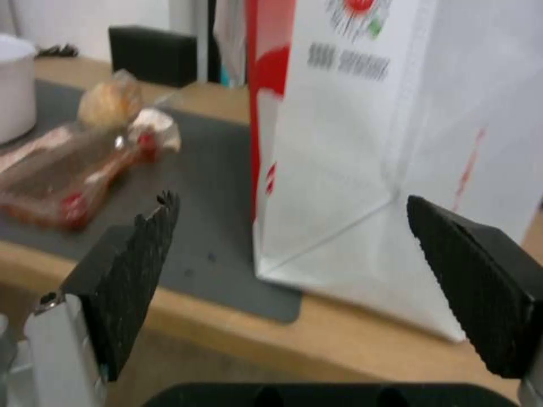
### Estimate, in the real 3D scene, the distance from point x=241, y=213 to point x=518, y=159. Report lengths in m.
0.277 m

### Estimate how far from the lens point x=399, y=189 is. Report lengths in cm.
21.2 cm

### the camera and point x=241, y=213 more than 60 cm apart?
no

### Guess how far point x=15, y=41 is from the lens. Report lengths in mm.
455 mm

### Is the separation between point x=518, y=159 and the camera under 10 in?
yes

